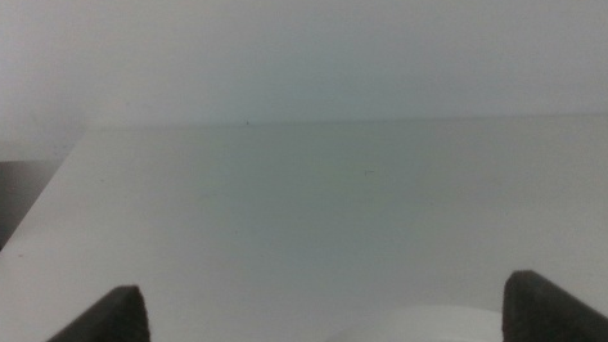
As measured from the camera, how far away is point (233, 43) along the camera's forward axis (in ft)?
2.018

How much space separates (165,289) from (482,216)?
261mm

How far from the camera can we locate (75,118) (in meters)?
0.651

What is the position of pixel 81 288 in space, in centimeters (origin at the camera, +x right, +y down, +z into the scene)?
(-15.5, 8.2, 41.1)

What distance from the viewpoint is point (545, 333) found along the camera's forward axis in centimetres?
9.9

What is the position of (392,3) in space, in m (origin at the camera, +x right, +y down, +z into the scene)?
(0.091, -0.173, 0.599)

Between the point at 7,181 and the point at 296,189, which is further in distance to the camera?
the point at 7,181

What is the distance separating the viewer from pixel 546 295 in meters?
0.103

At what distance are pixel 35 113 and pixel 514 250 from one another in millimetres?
515

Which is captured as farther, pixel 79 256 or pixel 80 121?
pixel 80 121

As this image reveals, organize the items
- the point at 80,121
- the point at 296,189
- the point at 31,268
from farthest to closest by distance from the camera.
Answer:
the point at 80,121 > the point at 296,189 > the point at 31,268

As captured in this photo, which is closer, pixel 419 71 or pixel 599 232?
pixel 599 232

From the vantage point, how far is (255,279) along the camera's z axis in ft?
1.366

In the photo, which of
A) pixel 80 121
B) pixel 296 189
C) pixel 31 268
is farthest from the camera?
pixel 80 121

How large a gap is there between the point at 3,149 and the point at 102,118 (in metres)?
0.122

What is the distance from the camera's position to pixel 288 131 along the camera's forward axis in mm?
650

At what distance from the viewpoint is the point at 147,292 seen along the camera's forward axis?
1.332 feet

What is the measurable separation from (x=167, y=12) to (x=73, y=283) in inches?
12.00

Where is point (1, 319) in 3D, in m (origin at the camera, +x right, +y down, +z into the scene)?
(-0.197, 0.097, 0.385)

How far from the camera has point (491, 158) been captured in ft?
1.896

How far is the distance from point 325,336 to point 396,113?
344mm

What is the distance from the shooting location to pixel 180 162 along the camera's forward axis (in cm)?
58.3

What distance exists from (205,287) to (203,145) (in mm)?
240
